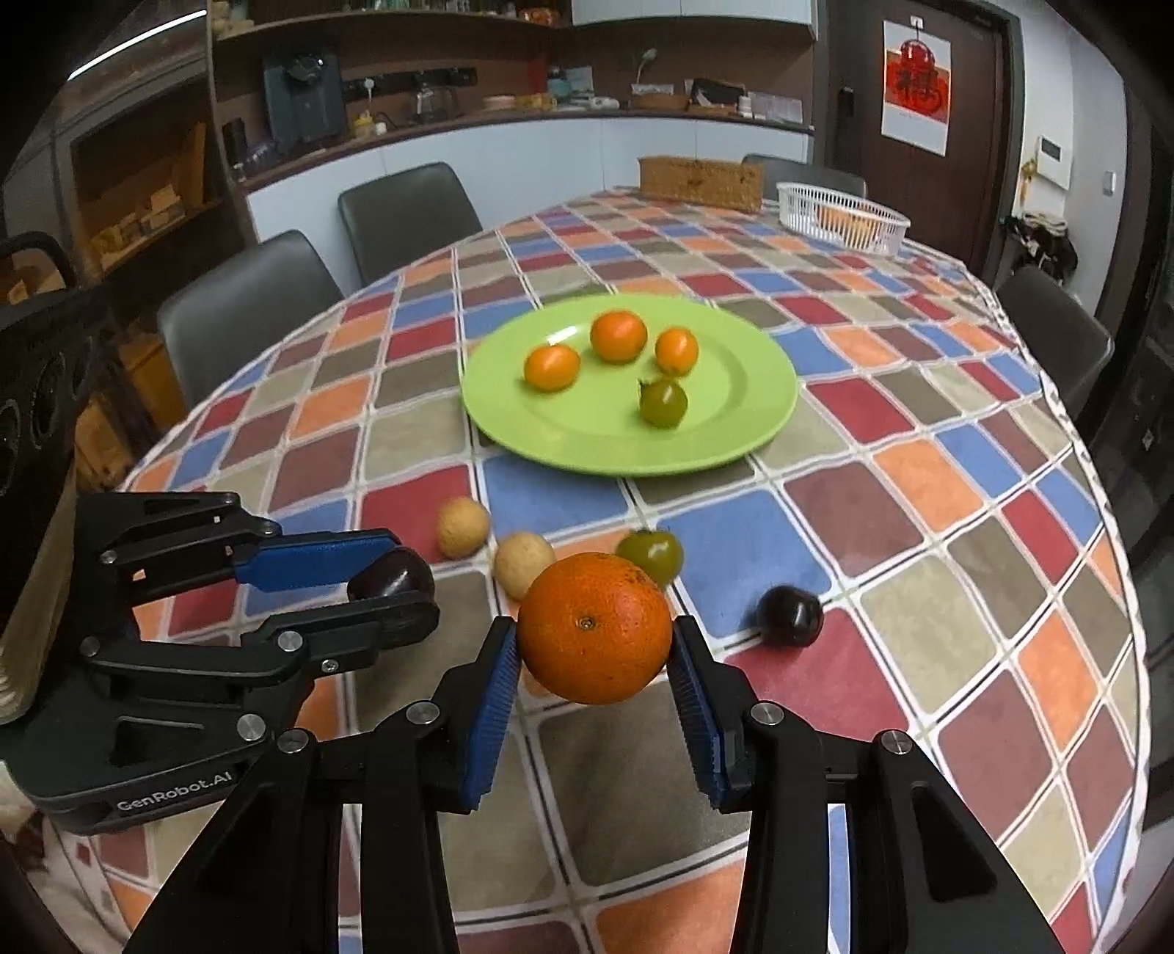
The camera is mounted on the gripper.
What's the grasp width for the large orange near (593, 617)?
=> 37 mm.
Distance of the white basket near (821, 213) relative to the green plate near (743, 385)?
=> 589 mm.
